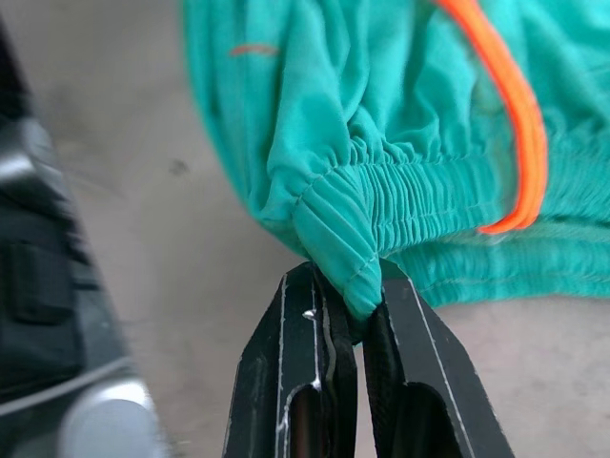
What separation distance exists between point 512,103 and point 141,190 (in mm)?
157

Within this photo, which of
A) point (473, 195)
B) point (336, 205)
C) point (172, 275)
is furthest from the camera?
point (172, 275)

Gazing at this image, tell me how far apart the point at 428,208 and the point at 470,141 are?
0.029 metres

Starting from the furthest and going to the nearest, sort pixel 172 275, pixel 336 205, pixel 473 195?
pixel 172 275 > pixel 473 195 > pixel 336 205

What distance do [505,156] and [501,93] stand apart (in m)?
0.023

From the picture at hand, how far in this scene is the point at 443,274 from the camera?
0.121 meters

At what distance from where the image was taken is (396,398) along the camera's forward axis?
60mm

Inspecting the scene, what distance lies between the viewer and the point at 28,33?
209 mm

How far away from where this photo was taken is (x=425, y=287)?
0.120 m

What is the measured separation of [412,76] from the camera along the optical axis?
4.86 inches

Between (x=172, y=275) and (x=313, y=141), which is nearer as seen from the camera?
(x=313, y=141)

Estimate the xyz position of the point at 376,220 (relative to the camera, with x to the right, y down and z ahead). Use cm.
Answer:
(1.9, -0.2, 10.0)

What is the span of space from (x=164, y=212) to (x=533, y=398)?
16.6 cm

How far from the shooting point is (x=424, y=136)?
11.3 centimetres

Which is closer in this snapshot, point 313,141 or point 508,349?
point 313,141

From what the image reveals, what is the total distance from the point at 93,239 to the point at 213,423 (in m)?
0.096

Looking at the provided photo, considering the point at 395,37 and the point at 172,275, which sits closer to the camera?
the point at 395,37

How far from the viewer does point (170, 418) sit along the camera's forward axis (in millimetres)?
140

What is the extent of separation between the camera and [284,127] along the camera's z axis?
8.8cm

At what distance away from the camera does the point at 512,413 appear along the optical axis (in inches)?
5.18

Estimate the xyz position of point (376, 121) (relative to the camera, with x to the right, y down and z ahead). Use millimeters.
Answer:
(22, -32, 113)

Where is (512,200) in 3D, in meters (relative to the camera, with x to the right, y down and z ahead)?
(0.070, -0.009, 0.124)

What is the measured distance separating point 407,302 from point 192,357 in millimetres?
108
